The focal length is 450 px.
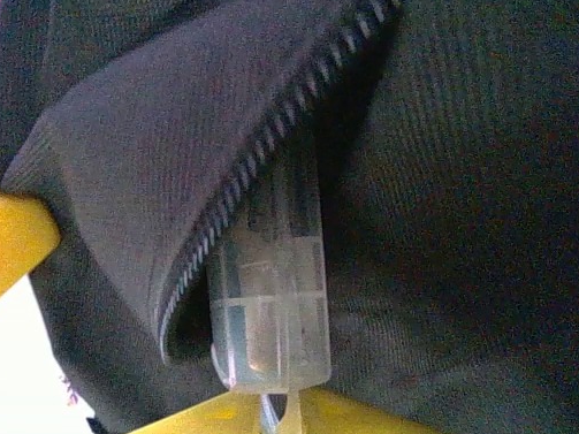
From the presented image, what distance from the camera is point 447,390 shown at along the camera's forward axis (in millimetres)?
101

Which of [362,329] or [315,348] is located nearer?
[315,348]

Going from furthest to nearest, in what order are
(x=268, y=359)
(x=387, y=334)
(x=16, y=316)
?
1. (x=16, y=316)
2. (x=387, y=334)
3. (x=268, y=359)

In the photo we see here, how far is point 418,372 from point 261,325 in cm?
4.8

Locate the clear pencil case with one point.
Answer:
(271, 299)

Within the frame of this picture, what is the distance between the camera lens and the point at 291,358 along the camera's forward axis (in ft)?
0.249

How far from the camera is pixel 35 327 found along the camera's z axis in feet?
2.023

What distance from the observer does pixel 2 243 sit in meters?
0.108

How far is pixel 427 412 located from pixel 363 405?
37 millimetres

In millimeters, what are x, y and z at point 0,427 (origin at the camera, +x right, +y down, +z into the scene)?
(-416, 304, 611)

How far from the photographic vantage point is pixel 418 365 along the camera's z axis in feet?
0.338

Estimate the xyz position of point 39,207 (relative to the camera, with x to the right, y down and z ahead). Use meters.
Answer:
(-0.066, -0.002, 0.114)

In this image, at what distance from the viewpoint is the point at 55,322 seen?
125 millimetres

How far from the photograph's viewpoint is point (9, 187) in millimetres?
110

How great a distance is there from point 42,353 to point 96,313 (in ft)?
2.024

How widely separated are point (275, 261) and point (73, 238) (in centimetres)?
7.0

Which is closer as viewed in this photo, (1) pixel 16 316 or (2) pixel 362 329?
(2) pixel 362 329

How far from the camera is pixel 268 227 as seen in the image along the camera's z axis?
0.252 feet
